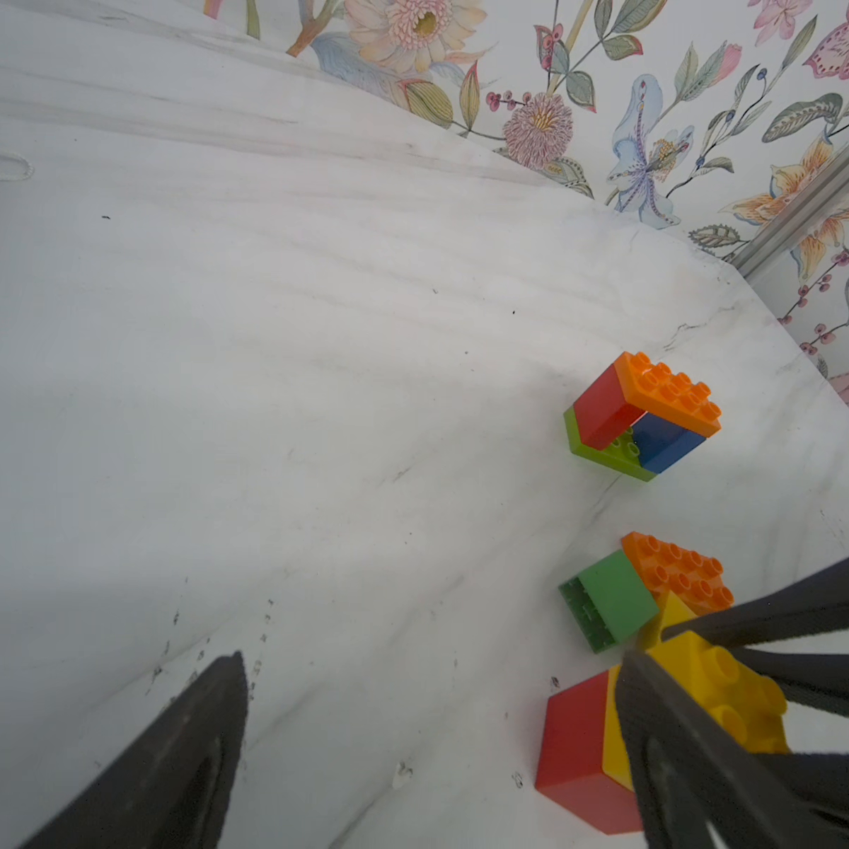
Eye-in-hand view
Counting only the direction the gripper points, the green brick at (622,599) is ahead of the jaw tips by 10 cm.
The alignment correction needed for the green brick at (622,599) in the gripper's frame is 9 cm to the right and 8 cm down.
